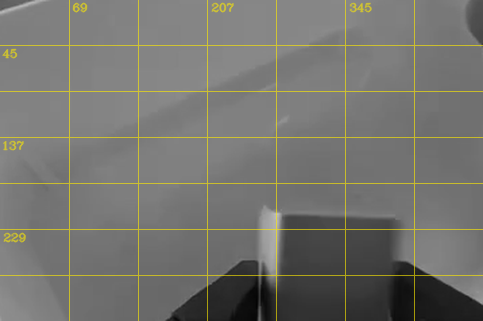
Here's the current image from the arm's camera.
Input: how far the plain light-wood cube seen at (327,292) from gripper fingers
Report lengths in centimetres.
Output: 1.9
